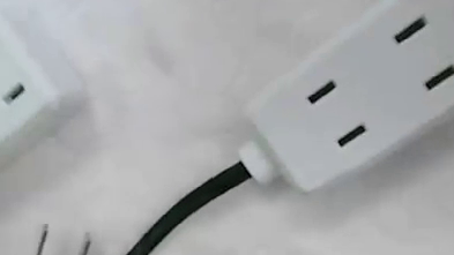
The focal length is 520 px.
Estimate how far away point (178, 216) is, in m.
0.141
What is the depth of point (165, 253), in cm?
14.6
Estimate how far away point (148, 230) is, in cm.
14.4
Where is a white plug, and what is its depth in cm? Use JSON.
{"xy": [406, 67], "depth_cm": 11.5}
